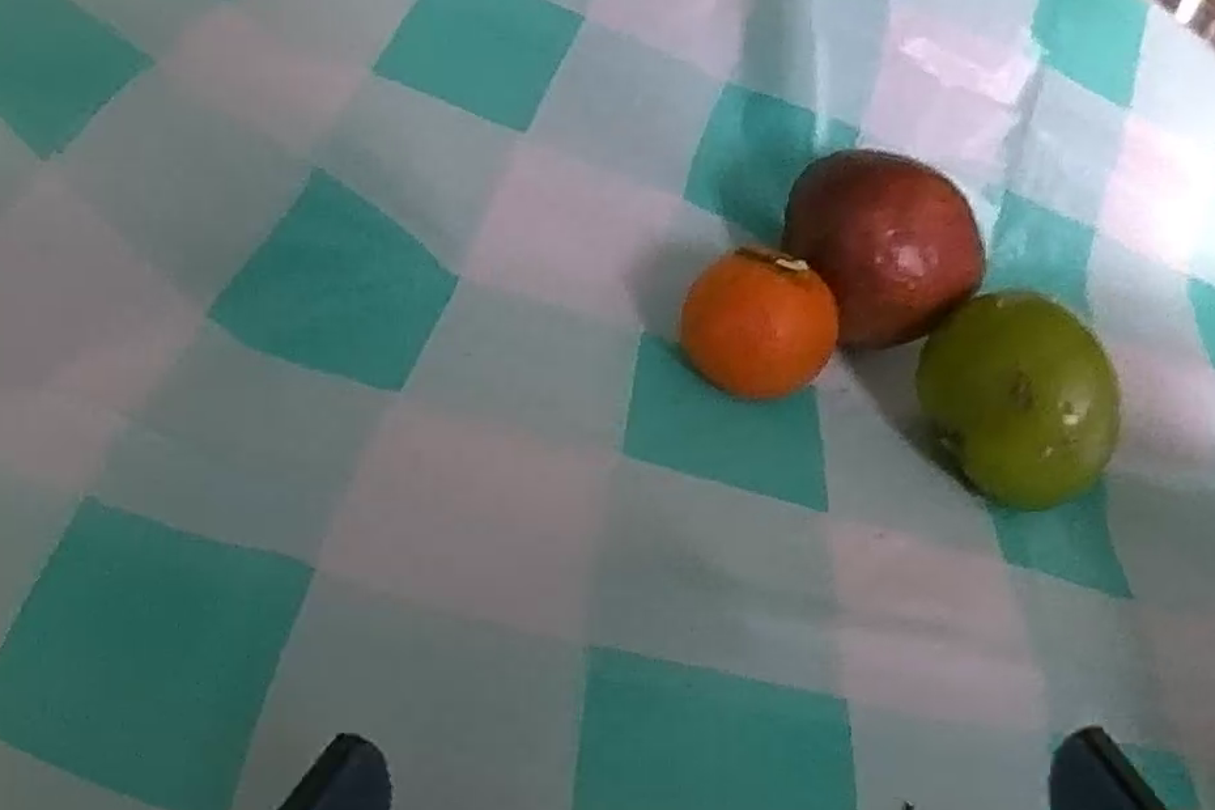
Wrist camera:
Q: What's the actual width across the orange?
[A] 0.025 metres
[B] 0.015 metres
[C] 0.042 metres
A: [C]
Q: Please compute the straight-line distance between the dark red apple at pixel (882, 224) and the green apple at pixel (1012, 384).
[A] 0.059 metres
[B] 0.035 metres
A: [A]
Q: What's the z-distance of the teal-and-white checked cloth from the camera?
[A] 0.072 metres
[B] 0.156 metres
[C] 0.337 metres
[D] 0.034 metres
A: [B]
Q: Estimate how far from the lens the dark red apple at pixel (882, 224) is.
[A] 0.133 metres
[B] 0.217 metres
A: [B]
